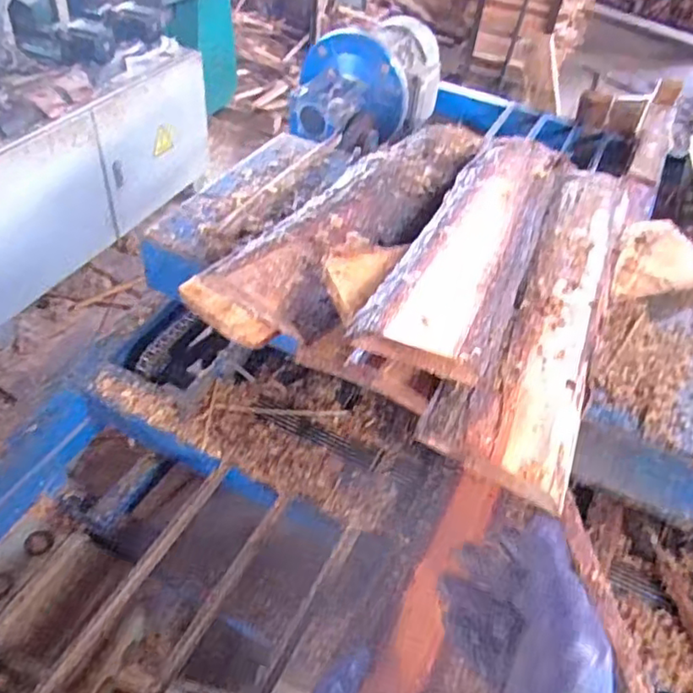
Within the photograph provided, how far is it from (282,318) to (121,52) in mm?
1837

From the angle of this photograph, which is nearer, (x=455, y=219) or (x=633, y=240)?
(x=455, y=219)

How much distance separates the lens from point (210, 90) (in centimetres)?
261.9

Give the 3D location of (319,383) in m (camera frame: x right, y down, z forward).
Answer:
(-0.031, 0.043, 0.728)

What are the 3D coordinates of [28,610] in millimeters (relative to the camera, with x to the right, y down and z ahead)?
(-327, 271, 633)

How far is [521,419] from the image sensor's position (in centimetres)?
46.1

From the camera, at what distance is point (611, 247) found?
0.651m

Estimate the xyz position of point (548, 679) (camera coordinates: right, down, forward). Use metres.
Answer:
(0.113, 0.186, 0.344)

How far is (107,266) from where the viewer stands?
2.122 metres

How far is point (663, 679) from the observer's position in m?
0.527

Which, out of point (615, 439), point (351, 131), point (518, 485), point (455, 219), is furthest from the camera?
point (351, 131)

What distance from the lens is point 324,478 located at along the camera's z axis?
0.632 metres

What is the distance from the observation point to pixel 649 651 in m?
0.540

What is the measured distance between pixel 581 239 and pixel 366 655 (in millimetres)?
451

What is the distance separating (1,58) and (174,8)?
79.0 centimetres

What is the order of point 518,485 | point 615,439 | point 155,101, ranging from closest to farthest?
point 518,485, point 615,439, point 155,101

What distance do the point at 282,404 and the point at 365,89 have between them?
591mm

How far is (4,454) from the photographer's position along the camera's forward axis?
0.636 metres

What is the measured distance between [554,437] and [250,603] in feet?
1.265

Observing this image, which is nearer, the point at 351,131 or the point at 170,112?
the point at 351,131

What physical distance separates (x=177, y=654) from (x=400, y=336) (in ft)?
1.046

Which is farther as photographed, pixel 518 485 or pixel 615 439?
pixel 615 439

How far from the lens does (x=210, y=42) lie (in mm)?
2463
